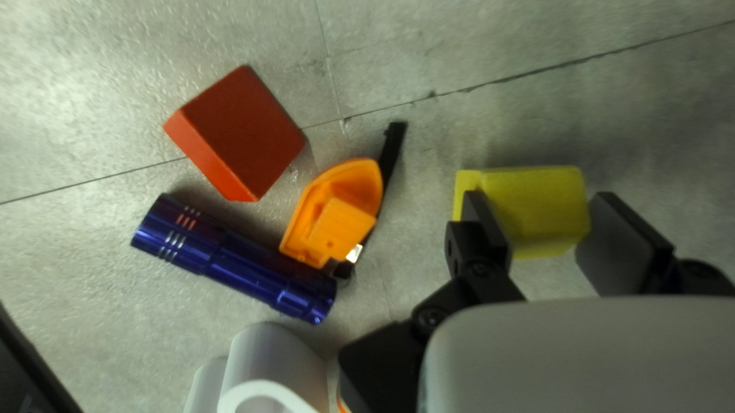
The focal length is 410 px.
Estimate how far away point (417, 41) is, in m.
0.168
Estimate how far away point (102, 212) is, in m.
0.177
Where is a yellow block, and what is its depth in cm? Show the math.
Location: (535, 206)
Edges: (519, 167), (523, 258)
Span in pixels = √((523 - 519)² + (258 - 167)²) = 91 px
True span ≈ 3.6 cm
Distance = focal length · true span / span in pixels = 410 · 3.6 / 91 = 16.2 cm
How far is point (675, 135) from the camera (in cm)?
20.4
